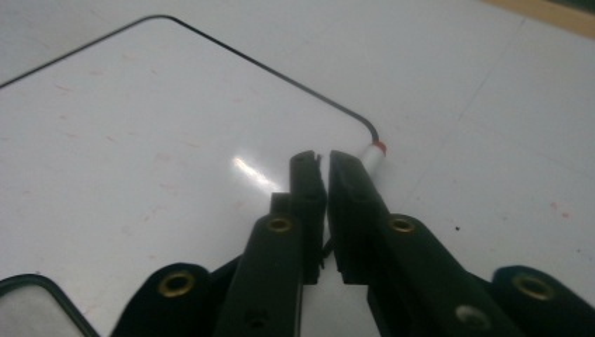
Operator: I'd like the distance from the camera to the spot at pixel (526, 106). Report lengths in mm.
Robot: Approx. 195 mm
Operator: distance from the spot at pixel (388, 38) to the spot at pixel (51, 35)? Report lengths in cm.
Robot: Approx. 25.2 cm
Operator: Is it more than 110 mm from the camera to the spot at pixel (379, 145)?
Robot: Yep
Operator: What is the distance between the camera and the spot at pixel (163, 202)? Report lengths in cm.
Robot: Approx. 14.4 cm
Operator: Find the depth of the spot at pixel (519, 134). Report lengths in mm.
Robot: Approx. 181 mm
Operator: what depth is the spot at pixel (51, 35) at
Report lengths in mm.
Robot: Approx. 223 mm
